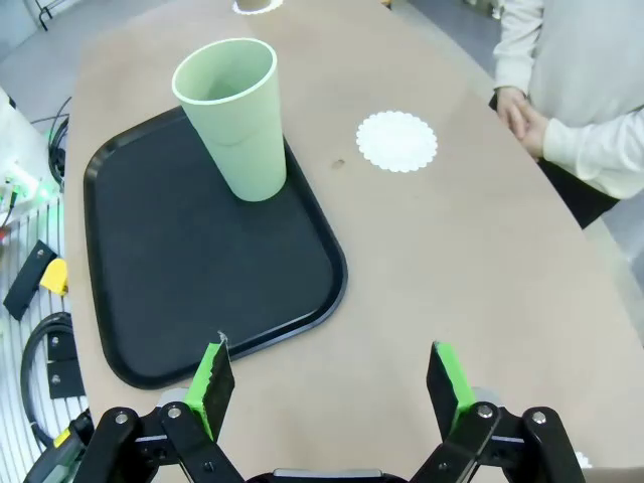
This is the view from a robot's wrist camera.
Prompt: Give me the depth of point <439, 146>. Tell me briefly.
Response: Roughly 41.7cm.

Prompt: is point <489, 426> more distant from the lens than point <411, 101>
(Y/N)
Response: N

Prompt: Point <439, 146> is how far from point <160, 121>? Tell me briefly.
Response: Somewhere around 36.7cm.

Prompt: quick q: point <428, 173> under 100cm from the cam? (Y/N)
Response: Y

Prompt: Is point <52, 357> at a shallower depth than point <286, 390>? (Y/N)
Response: N

Prompt: If I'm looking through this camera, how far away is point <160, 121>? Answer in a sentence.
Response: It's about 44.0cm away.

